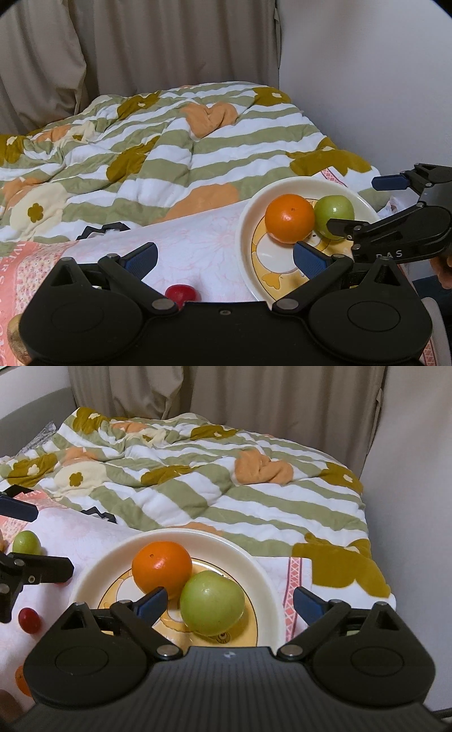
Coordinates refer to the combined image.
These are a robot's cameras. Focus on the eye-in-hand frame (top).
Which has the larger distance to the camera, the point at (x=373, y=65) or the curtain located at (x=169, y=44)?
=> The curtain located at (x=169, y=44).
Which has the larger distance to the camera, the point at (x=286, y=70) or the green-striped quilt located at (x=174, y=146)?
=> The point at (x=286, y=70).
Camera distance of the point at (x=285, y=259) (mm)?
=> 235 mm.
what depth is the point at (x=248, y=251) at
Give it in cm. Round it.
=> 24 cm.
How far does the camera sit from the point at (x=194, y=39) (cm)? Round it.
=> 94 cm.
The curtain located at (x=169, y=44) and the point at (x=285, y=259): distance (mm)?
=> 1219 mm.
